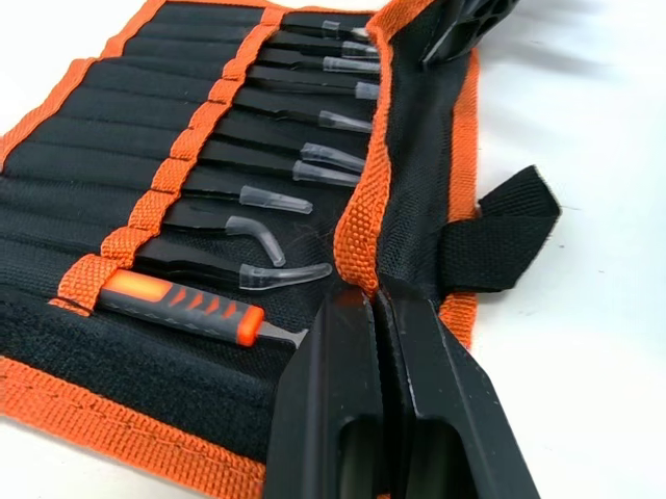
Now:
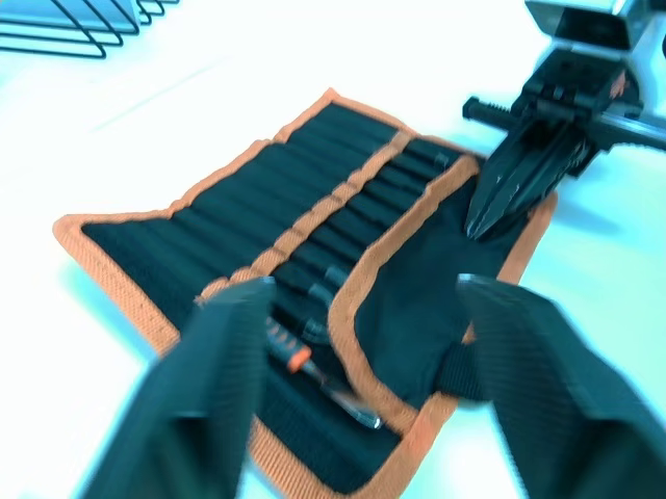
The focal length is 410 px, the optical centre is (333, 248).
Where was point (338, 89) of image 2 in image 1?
out of view
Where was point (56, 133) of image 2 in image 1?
out of view
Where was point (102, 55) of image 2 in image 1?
out of view
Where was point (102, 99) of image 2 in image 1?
out of view
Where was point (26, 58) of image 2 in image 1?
out of view
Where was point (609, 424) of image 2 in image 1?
on the gripper
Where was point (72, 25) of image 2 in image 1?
out of view
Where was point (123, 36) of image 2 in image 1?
out of view
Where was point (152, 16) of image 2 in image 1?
out of view
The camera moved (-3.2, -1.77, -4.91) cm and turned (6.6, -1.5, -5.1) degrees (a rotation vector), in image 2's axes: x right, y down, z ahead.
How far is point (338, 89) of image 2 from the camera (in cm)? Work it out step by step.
Same point in image 1: out of view, so can't triangulate
Depth ≈ 28.9 cm
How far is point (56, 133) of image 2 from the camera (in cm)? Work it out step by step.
Same point in image 1: out of view, so can't triangulate
Depth ≈ 25.0 cm
